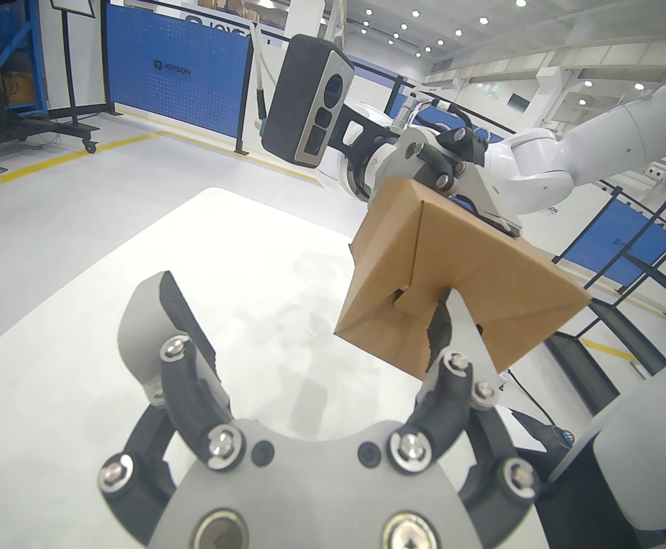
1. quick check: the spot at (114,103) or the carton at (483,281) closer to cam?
the carton at (483,281)
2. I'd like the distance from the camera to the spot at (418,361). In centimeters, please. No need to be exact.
13 centimeters
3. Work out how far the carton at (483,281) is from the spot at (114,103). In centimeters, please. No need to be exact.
392 centimeters
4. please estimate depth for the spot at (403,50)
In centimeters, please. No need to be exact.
485 centimeters
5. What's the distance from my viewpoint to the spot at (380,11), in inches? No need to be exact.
173 inches
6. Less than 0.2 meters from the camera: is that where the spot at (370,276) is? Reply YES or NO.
YES
